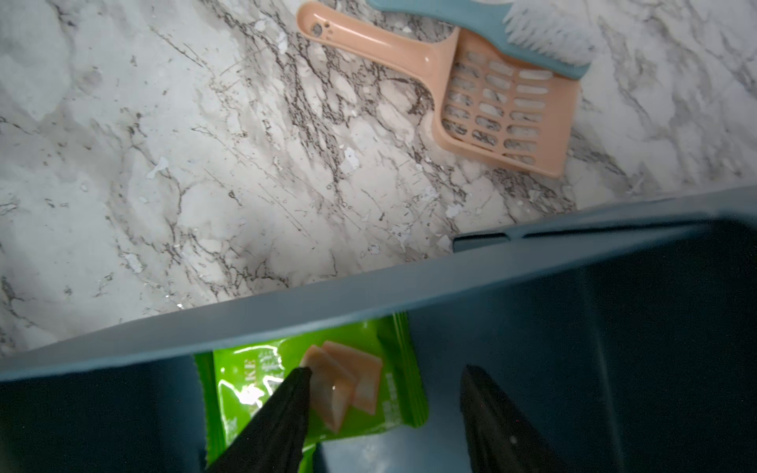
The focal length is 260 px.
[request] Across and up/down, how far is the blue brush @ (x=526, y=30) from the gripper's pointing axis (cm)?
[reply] Right 9.2 cm, up 12.2 cm.
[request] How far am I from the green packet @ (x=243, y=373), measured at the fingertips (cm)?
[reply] 5.0 cm.
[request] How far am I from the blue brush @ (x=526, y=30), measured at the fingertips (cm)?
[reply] 21.0 cm.
